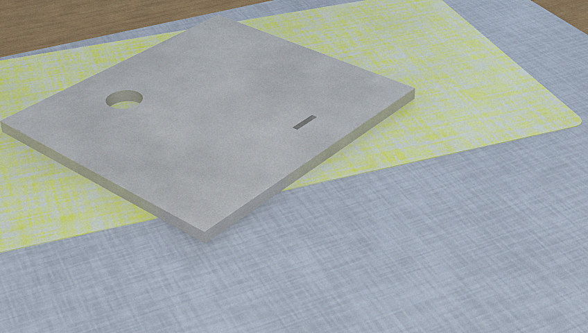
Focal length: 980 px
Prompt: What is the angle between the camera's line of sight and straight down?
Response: 56°

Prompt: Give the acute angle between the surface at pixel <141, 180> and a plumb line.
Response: 90°

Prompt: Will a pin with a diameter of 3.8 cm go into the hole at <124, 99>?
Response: no

